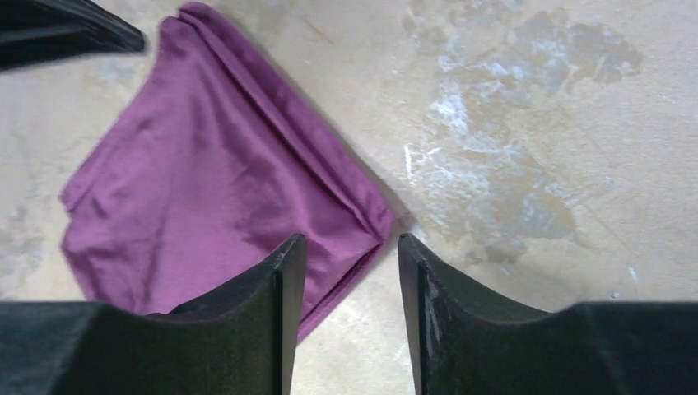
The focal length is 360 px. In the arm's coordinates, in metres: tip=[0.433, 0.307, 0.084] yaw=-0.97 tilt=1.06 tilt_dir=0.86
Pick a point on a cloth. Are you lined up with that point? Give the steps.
Cloth: pixel (219, 172)
Spot straight below the gripper: (402, 240)
Error right in the picture ≈ -0.141 m
Error up in the picture ≈ 0.052 m
Picture right, in the arm's axes = (cos(yaw), sin(yaw)) = (cos(-0.97), sin(-0.97)) = (0.565, -0.825)
Picture up, in the arm's axes = (-sin(yaw), cos(yaw)) = (0.825, 0.565)
Move = error right × picture right + error up × picture up = -0.141 × (0.565, -0.825) + 0.052 × (0.825, 0.565) = (-0.037, 0.146) m
Target = tip + move = (0.433, 0.307) + (-0.037, 0.146) = (0.396, 0.453) m
Length of the move = √((-0.037)² + 0.146²) = 0.151 m
Lined up (within 0.02 m)? 0.151 ≥ 0.02, so no
